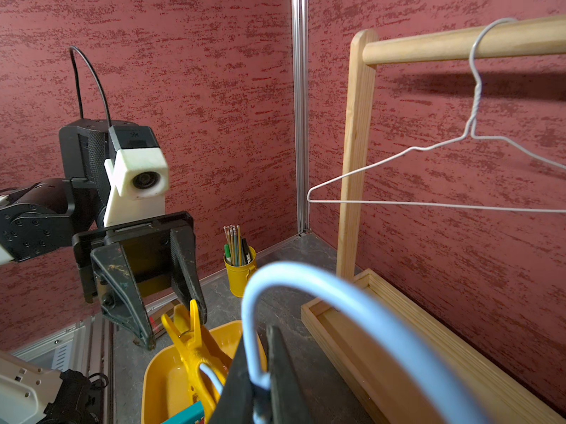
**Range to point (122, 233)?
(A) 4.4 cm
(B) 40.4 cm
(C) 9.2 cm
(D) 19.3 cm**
(D)

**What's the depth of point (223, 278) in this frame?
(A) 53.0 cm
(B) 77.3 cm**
(B)

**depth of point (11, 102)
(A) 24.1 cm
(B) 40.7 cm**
(B)

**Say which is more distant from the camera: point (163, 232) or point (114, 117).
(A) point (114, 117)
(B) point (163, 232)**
(A)

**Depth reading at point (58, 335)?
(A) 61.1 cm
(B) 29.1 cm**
(A)

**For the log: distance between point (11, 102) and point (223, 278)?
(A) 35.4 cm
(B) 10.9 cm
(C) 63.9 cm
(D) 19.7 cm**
(C)

